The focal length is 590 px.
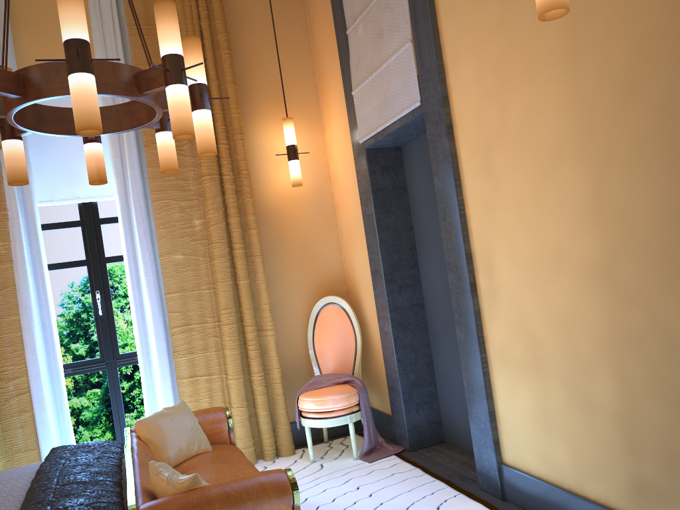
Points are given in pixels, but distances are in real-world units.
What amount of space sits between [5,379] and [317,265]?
2.35m

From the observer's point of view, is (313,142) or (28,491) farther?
(313,142)

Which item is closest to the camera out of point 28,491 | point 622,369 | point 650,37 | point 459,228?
point 650,37

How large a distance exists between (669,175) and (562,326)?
829mm

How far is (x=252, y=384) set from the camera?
4.42 meters

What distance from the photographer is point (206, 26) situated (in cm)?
440

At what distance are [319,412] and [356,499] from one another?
0.81m

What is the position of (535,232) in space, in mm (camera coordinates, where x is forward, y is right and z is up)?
(2662, 884, 157)

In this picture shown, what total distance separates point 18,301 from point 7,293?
0.28ft

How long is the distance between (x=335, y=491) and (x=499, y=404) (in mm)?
1189

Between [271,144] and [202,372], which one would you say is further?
[271,144]

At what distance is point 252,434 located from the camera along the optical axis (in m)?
4.43

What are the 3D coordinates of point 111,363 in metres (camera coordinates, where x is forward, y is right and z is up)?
(4.48, -1.74, -0.73)

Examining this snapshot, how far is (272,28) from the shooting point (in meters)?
4.80

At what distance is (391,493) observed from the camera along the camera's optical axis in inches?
135

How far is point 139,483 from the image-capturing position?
95.9 inches

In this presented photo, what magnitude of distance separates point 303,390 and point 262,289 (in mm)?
817

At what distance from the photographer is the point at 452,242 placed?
128 inches

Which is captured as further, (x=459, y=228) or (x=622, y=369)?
(x=459, y=228)

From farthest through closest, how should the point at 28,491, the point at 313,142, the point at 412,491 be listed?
the point at 313,142 > the point at 412,491 > the point at 28,491

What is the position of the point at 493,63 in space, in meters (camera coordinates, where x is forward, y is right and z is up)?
(2.77, 0.72, 0.96)

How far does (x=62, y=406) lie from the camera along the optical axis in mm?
4033

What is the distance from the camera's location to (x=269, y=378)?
176 inches
